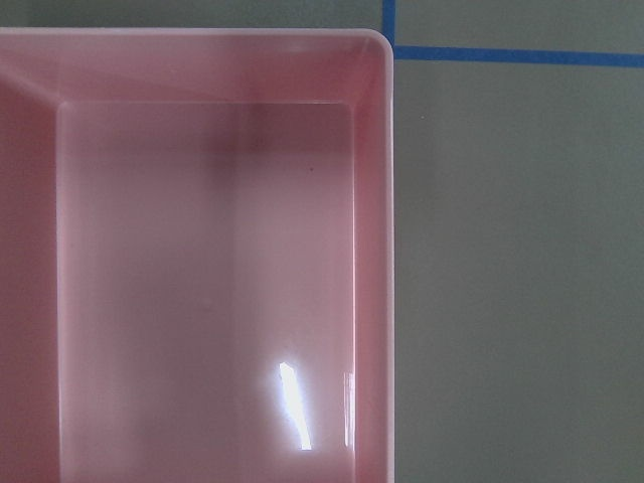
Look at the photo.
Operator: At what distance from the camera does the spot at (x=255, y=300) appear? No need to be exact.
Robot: 35 centimetres
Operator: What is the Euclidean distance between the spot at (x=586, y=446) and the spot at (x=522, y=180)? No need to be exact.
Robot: 21 centimetres
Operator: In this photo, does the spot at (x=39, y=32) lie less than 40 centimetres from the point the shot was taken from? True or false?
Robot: true
